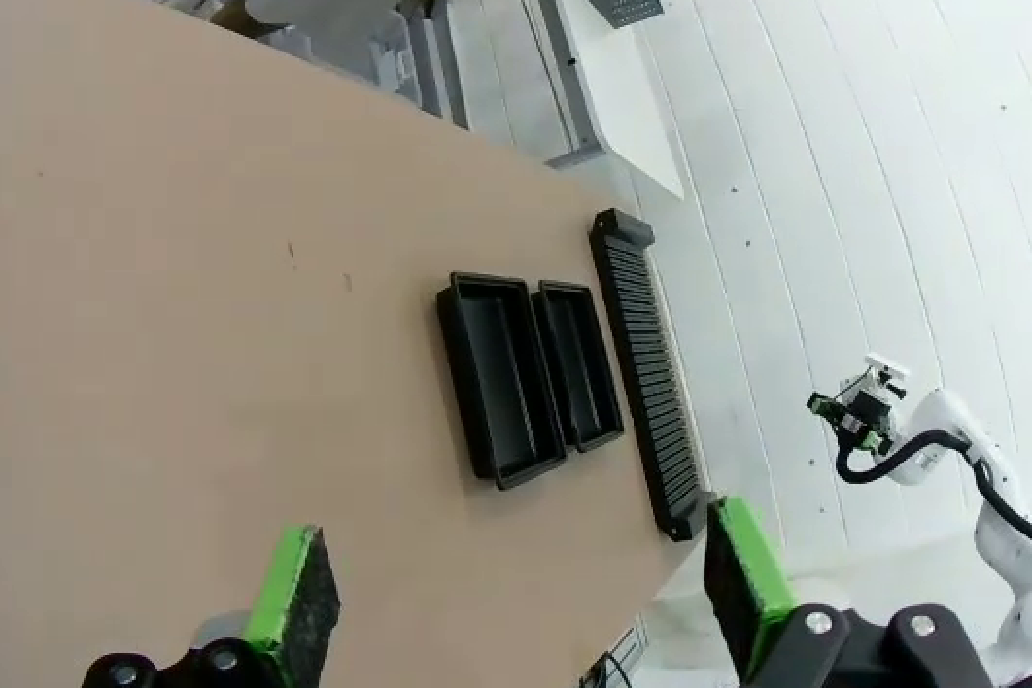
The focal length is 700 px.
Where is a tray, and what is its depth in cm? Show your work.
Location: (529, 412)
Opposite edges: (476, 274), (523, 480)
Span in the image = sqrt((523 - 476)**2 + (480 - 274)**2) = 211 px
Actual span ~ 18.8 cm
Distance = focal length * actual span / span in the image = 700 * 18.8 / 211 = 62.4 cm
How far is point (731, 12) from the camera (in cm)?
210.7
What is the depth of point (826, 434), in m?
1.90
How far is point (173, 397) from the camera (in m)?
0.35
